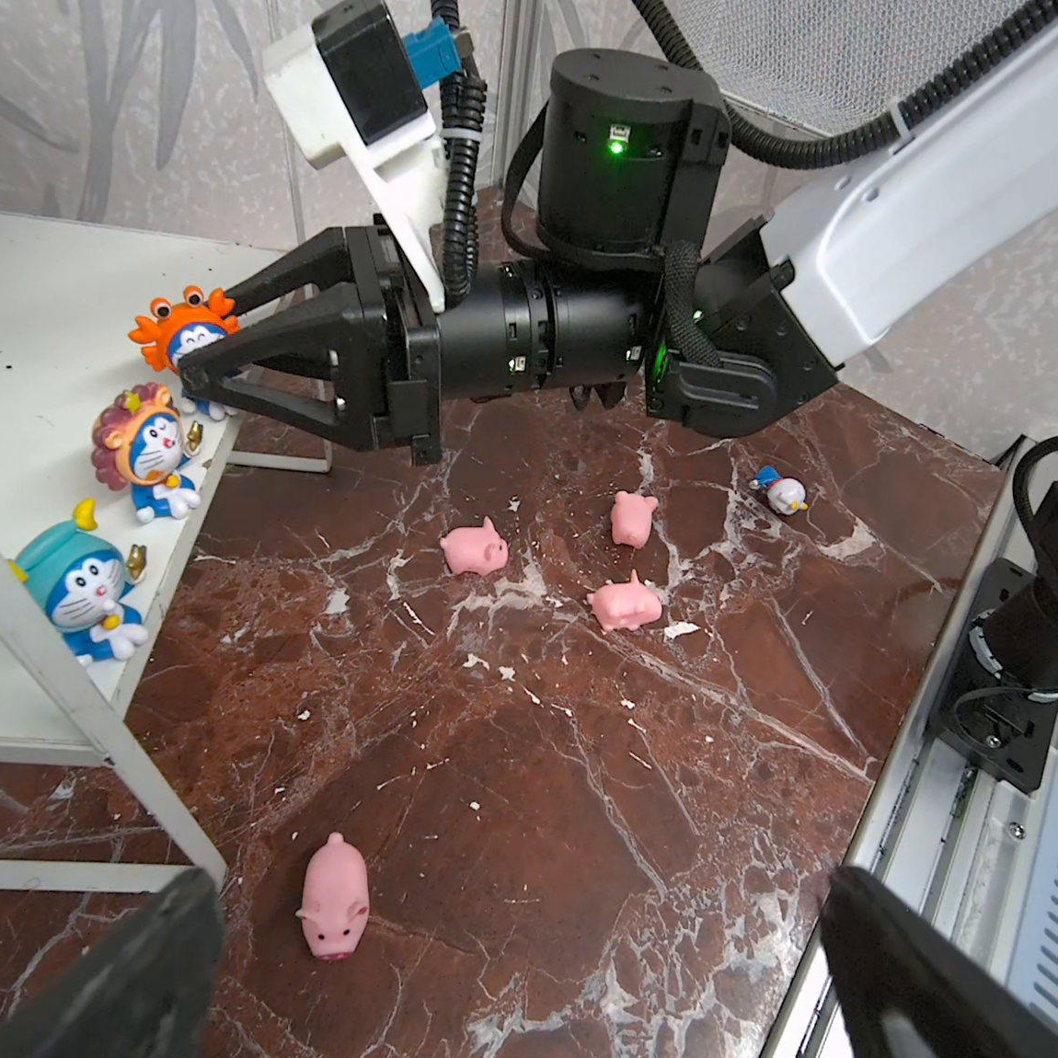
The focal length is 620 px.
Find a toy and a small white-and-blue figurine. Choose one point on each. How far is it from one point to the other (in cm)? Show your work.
Toy: pixel (334, 899), depth ≈ 29.7 cm
Small white-and-blue figurine: pixel (781, 488), depth ≈ 53.2 cm
Offset across the image ≈ 37.3 cm
Depth offset = 53.2 - 29.7 = 23.5 cm
Total distance = √(offset across the image² + depth offset²) = √(37.3² + 23.5²) = 44.1 cm
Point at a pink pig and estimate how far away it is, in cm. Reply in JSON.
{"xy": [475, 549], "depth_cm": 44.2}
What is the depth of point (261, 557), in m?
0.439
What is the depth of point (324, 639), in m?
0.406
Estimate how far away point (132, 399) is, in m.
0.214
